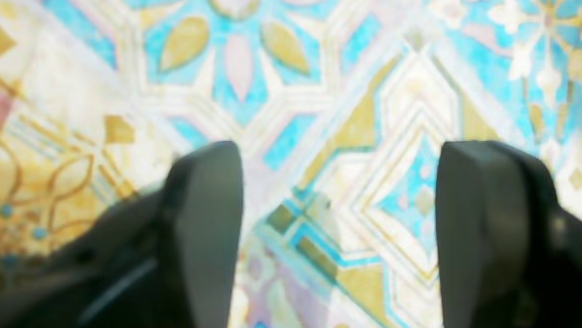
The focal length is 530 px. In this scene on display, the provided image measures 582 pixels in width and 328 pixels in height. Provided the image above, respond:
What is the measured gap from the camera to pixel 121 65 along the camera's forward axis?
0.145 m

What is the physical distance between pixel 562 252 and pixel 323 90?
10.2cm

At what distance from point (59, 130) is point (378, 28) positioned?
98 millimetres

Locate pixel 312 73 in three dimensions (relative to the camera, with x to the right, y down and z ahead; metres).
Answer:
(0.007, -0.027, 0.165)

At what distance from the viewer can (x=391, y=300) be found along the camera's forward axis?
17.3 cm

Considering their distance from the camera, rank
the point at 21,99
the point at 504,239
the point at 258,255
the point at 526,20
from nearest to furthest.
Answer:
1. the point at 504,239
2. the point at 21,99
3. the point at 258,255
4. the point at 526,20

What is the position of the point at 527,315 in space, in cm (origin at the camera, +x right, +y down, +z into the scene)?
(4.0, 2.5, 8.3)

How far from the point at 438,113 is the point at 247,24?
0.232ft

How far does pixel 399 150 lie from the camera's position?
0.577 feet

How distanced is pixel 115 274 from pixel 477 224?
0.057 m

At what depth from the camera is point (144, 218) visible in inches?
3.58

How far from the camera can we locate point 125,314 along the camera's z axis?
0.265 feet

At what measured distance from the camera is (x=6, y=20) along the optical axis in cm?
13.7

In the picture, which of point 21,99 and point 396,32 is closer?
point 21,99

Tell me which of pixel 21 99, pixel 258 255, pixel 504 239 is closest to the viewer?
pixel 504 239

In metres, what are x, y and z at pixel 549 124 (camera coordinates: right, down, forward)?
(0.102, -0.016, 0.201)

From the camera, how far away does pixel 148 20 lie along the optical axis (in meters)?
0.148

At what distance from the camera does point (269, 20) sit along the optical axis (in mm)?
160

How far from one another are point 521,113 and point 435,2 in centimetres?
5.4

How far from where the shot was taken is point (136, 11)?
14.7cm

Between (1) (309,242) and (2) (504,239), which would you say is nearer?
(2) (504,239)

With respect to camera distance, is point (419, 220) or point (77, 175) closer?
point (77, 175)
